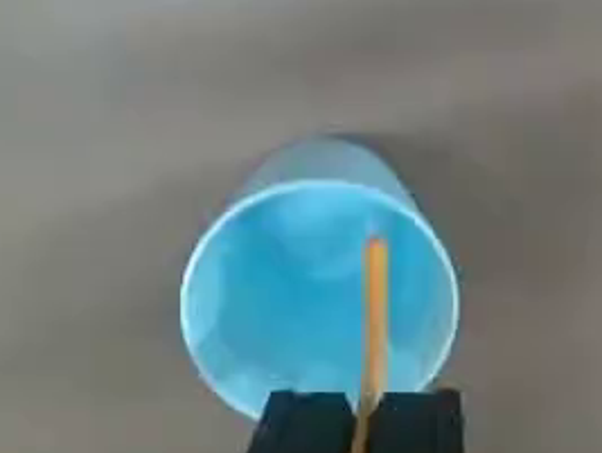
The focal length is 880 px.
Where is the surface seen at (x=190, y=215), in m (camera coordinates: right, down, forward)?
(-0.038, -0.005, 0.323)

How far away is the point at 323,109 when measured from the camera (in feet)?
1.008

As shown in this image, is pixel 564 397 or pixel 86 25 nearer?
pixel 86 25

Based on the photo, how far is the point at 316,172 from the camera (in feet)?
0.830

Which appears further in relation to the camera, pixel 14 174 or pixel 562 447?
pixel 562 447

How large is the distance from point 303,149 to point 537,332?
0.392 feet

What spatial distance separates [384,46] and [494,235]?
82 millimetres

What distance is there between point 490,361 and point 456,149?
8.8 cm

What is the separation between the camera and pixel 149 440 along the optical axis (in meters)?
0.357

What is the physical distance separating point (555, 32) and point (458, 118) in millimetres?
46

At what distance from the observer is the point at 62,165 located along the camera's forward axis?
31.8 cm

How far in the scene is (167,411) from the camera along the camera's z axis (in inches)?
13.86

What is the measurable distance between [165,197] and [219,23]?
66mm

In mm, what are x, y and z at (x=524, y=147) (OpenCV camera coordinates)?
(81, -29, 309)

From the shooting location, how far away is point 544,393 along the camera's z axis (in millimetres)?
344

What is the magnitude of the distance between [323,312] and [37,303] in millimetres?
108

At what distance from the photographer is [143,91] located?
308 millimetres

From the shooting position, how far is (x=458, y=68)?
30.0 centimetres

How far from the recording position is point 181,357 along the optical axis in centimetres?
34.3

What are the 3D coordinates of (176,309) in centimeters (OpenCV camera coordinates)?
(-4.5, 3.0, 33.6)
